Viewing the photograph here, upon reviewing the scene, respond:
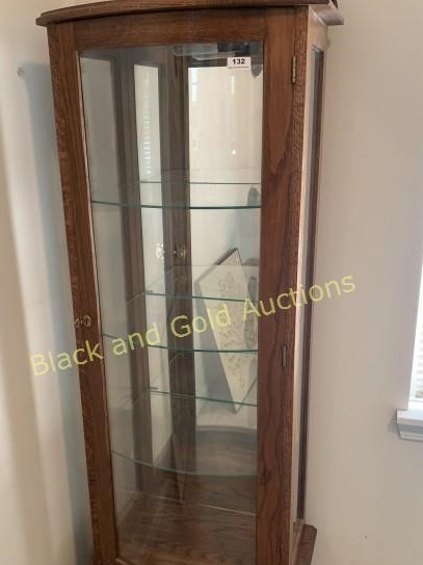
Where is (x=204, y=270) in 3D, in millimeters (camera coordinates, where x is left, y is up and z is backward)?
(19, 30, -1492)

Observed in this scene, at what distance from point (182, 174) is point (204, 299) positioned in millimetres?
306

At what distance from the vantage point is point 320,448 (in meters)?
1.72

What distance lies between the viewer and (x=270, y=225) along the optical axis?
4.03ft

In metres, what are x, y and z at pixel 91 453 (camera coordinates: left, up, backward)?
(0.31, -0.44, -1.51)

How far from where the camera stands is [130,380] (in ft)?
5.12

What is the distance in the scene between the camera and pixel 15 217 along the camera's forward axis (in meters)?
1.42

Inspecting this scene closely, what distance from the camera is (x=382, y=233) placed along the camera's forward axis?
154 centimetres

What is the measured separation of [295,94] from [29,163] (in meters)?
0.68

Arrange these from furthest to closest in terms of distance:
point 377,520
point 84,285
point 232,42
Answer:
point 377,520
point 84,285
point 232,42

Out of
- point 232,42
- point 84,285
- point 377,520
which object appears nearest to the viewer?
point 232,42

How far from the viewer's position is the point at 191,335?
153cm

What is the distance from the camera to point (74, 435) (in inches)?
68.1

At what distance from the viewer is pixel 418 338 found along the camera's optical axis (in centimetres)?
162

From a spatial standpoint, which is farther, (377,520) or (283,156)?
(377,520)

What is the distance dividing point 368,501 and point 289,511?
0.44 meters

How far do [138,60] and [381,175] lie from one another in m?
0.65

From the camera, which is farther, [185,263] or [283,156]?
[185,263]

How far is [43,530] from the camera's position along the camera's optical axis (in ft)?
5.23

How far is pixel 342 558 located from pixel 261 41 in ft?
4.87

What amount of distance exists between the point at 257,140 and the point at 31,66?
2.02 ft

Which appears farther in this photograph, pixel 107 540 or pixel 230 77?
pixel 107 540

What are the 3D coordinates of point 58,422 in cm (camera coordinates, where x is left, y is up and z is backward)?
(43, -40, -164)
